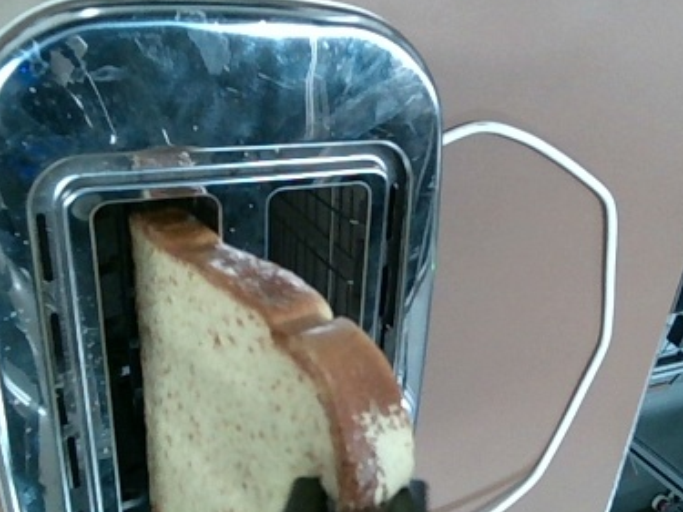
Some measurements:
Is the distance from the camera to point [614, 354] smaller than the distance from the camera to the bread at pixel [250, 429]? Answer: Nope.
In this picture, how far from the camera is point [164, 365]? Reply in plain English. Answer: That's 22.0 centimetres.
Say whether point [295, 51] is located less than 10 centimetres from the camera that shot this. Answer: Nope.
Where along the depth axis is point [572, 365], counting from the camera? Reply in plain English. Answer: About 61.6 centimetres.
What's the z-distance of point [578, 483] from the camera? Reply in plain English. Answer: Its depth is about 68.7 centimetres.
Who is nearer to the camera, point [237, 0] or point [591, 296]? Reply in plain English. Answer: The closer one is point [237, 0].
